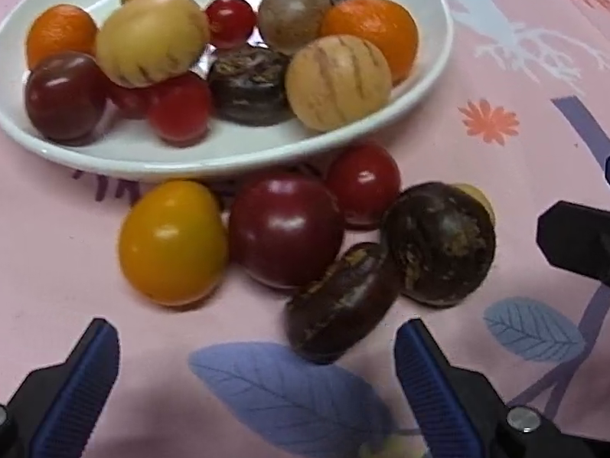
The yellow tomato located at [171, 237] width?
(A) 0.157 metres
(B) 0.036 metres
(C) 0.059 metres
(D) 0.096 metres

(B) 0.036 metres

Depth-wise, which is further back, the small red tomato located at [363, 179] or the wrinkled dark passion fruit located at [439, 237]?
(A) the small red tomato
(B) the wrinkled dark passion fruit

(A) the small red tomato

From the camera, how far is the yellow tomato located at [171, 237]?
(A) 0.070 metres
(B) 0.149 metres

(B) 0.149 metres

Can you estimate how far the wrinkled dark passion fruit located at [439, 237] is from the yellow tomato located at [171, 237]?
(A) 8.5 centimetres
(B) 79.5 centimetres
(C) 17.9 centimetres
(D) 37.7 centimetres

(A) 8.5 centimetres

